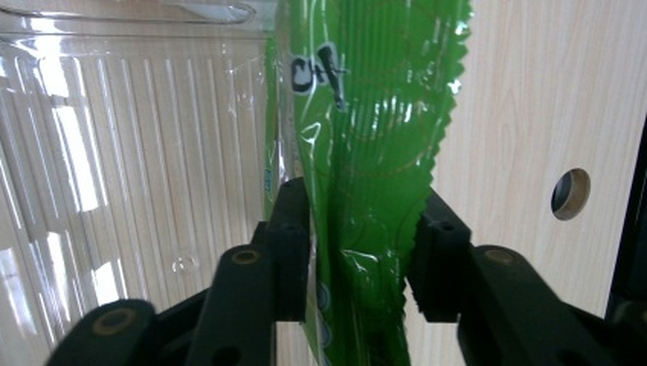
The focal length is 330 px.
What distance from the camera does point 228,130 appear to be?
19.0cm

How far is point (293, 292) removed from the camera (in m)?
0.08

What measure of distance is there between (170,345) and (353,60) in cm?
6.2

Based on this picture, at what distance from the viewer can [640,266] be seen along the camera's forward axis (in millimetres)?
749

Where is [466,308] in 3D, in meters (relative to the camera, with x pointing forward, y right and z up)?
(0.073, 0.032, -0.028)

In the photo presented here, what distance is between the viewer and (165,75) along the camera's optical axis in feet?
0.57

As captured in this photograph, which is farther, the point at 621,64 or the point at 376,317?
the point at 621,64

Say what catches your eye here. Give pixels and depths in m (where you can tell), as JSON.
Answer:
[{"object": "packet", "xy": [366, 138], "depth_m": 0.062}, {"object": "clear tray", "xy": [115, 153]}]

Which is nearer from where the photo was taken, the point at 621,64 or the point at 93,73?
the point at 93,73

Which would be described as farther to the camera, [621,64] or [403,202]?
[621,64]

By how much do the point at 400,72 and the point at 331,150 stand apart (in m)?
0.02

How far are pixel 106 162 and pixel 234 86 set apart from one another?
0.08 meters

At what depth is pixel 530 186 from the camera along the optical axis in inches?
10.98

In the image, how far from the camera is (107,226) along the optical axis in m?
0.18

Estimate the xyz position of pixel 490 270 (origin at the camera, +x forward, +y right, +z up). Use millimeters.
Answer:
(67, 34, -18)

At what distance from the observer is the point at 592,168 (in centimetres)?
30.0

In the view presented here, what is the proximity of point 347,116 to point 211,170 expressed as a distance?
0.15 meters

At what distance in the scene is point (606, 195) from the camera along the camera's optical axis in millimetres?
316
